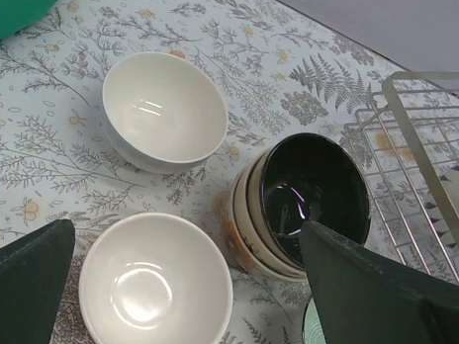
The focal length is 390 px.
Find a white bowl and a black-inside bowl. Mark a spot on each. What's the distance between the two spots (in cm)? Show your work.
White bowl: pixel (156, 286), depth ≈ 32.8 cm
Black-inside bowl: pixel (313, 182), depth ≈ 34.8 cm
Difference in the image plane ≈ 16.4 cm
Depth difference = 34.8 - 32.8 = 2.0 cm
Straight-line distance = sqrt(difference in the image plane^2 + depth difference^2) = sqrt(16.4^2 + 2.0^2) = 16.5 cm
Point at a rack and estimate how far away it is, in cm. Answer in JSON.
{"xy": [420, 144], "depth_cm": 38.0}
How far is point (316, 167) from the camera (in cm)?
34.1
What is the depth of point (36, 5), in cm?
37.6
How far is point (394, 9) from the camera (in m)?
0.595
